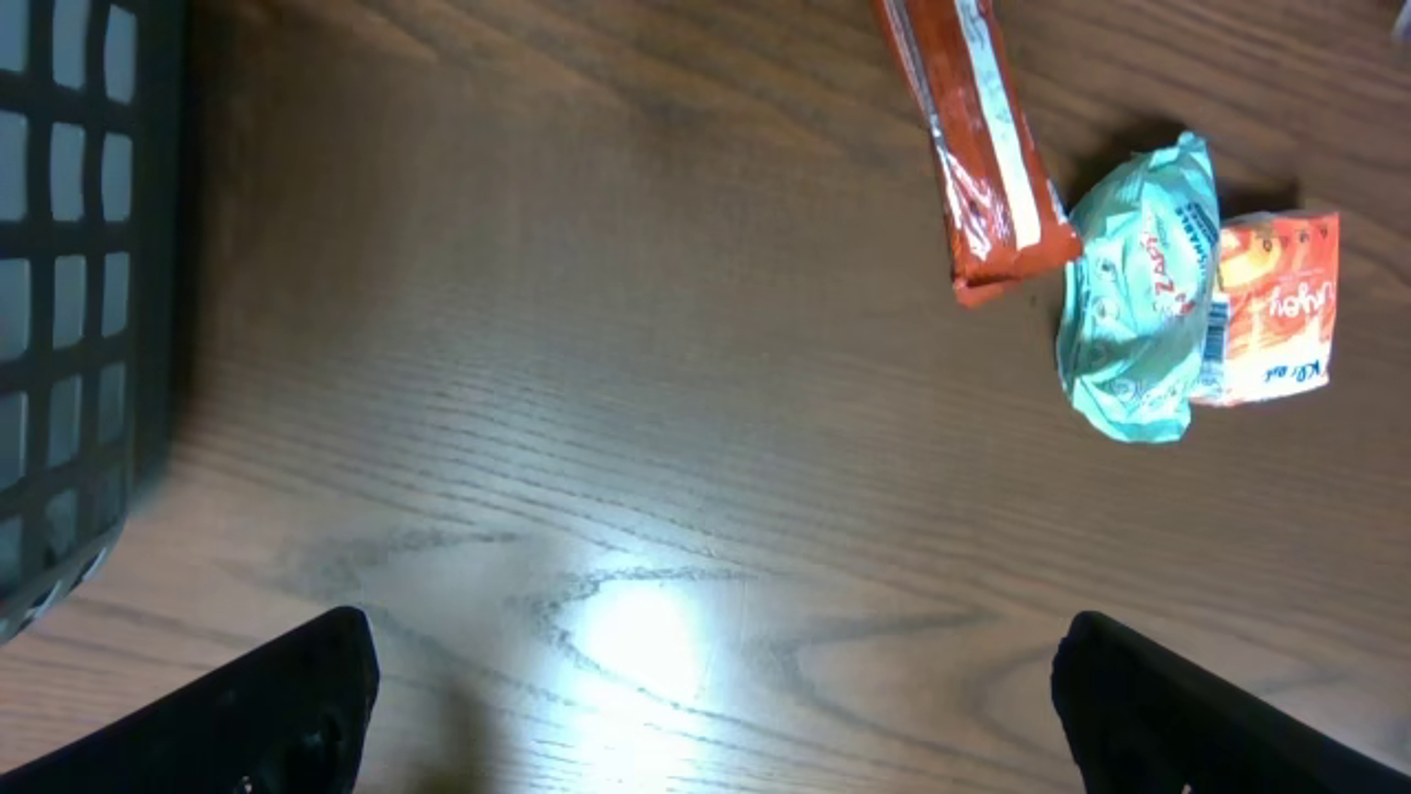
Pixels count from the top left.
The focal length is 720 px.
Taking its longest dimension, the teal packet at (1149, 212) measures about 117 millimeters.
